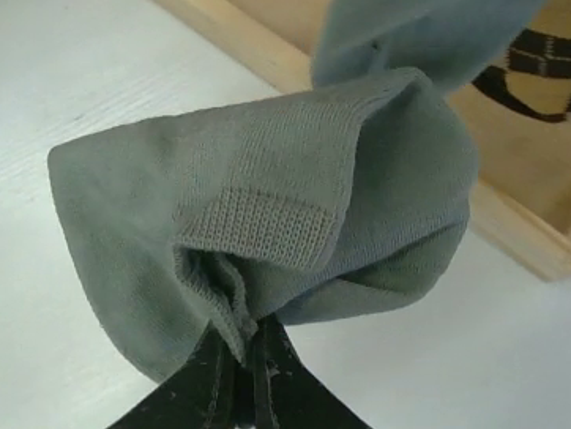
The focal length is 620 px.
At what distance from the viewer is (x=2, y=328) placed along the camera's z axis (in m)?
0.42

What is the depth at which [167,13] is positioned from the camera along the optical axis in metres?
0.45

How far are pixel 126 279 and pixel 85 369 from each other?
0.30 m

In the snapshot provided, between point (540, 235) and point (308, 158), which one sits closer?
point (308, 158)

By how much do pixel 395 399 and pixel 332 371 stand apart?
43 millimetres

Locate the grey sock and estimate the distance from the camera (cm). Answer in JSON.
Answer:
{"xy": [264, 213], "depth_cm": 11.3}

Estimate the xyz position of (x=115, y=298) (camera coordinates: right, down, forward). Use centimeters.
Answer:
(-3.9, 2.0, 14.1)

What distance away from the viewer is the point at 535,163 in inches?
15.60

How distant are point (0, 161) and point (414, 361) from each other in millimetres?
322

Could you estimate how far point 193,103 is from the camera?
1.426ft

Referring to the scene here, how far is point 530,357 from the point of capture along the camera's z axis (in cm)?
38.3

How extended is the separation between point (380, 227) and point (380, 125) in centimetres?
2.1

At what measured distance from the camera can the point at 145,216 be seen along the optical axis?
0.13m

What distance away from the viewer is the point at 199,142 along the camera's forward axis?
0.12m

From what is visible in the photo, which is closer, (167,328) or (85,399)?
(167,328)

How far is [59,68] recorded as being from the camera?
1.481 ft

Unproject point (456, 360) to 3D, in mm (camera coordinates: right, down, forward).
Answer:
(107, 92, 387)

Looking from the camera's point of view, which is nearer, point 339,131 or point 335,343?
point 339,131
